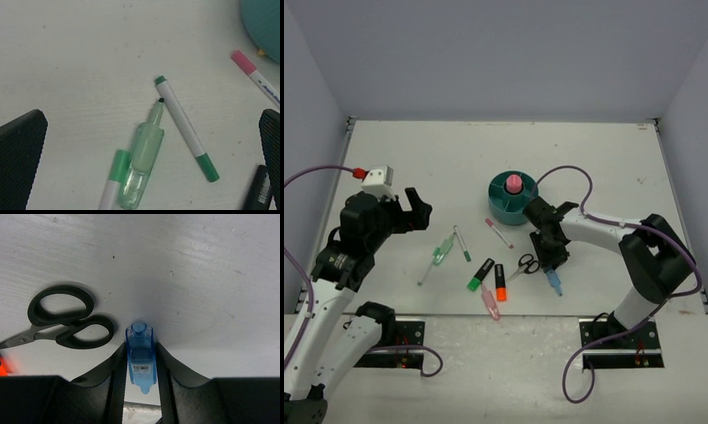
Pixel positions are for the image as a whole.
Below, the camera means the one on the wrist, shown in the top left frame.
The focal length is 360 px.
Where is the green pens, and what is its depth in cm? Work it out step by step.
Pixel: (185, 128)
Edge pixels: (157, 77), (215, 181)
Size in the image = sqrt((215 - 157)^2 + (181 - 77)^2) = 119 px
Real size: about 12.4 cm
Distance from the camera = focal length * real size / size in the image = 360 * 12.4 / 119 = 37.5 cm
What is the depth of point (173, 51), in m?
0.400
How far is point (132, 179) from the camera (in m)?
0.349
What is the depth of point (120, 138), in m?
0.360
